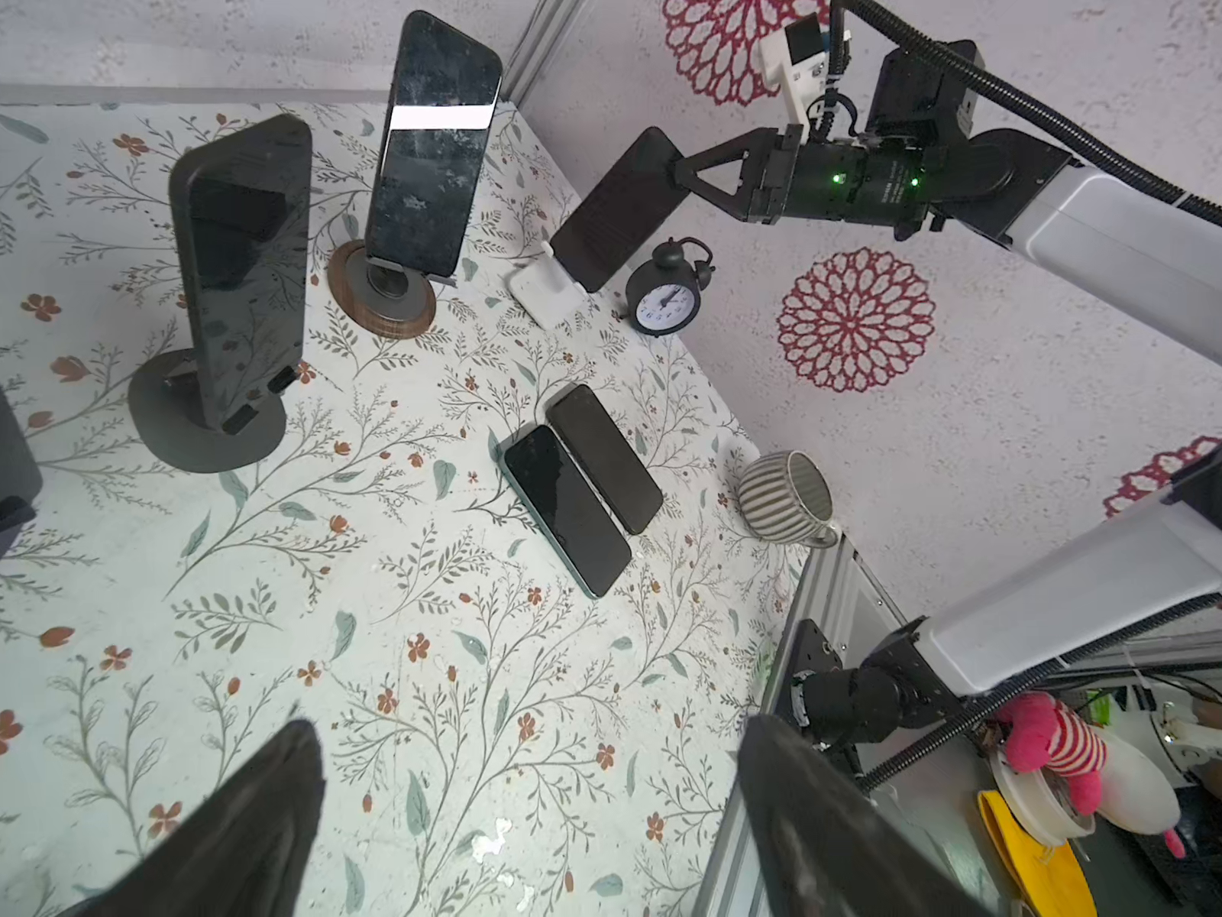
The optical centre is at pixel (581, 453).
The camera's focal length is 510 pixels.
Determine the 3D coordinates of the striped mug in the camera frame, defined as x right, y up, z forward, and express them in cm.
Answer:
(27.9, -4.4, 57.7)
